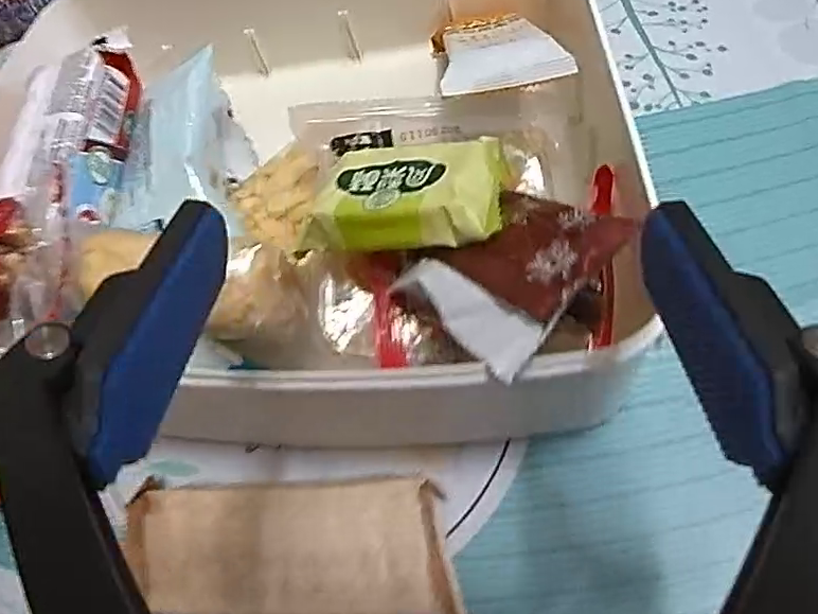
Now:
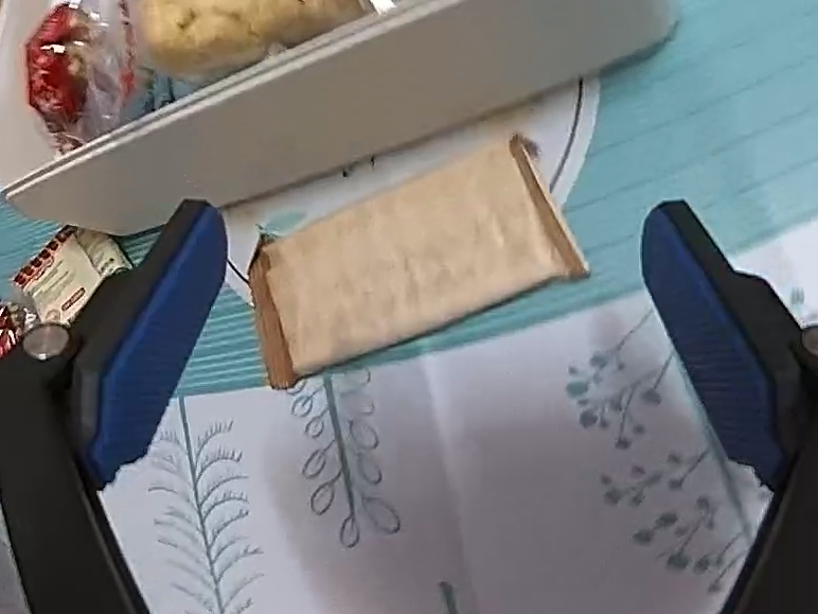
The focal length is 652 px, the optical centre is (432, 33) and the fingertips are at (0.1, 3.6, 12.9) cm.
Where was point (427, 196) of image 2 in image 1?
[322, 510]
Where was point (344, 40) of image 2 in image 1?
[277, 382]
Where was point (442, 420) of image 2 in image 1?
out of view
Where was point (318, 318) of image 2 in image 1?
[184, 577]
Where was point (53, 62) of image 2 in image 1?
out of view
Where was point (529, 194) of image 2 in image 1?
[425, 541]
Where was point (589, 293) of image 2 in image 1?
out of view
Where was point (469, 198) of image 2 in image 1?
[364, 527]
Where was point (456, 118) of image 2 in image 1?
[374, 442]
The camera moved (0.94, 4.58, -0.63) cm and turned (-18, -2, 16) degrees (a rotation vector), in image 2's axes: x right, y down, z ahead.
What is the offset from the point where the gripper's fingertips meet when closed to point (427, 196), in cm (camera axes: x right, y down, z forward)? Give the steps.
Same point in image 1: (322, 510)
Lens distortion: too large to triangulate
Estimated depth ≈ 22.4 cm
Right of the camera = (x − centre x) × depth / focal length = (427 − 432) × 22.4 / 652 = -0.2 cm
Down from the camera = (y − centre y) × depth / focal length = (196 − 33) × 22.4 / 652 = 5.6 cm
Offset = (right, down, depth) − fingertips = (-0.2, 5.6, 22.4) − (0.1, 3.6, 12.9) = (-0.3, 2.0, 9.5) cm
Would the fingertips close on that exact spot? no
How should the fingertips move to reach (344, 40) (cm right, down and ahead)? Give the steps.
Same point in image 1: (277, 382)
Lens distortion: too large to triangulate
Estimated depth ≈ 17.7 cm
Right of the camera = (x − centre x) × depth / focal length = (344 − 432) × 17.7 / 652 = -2.4 cm
Down from the camera = (y − centre y) × depth / focal length = (40 − 33) × 17.7 / 652 = 0.2 cm
Offset = (right, down, depth) − fingertips = (-2.4, 0.2, 17.7) − (0.1, 3.6, 12.9) = (-2.5, -3.4, 4.8) cm
Would the fingertips close on that exact spot? no
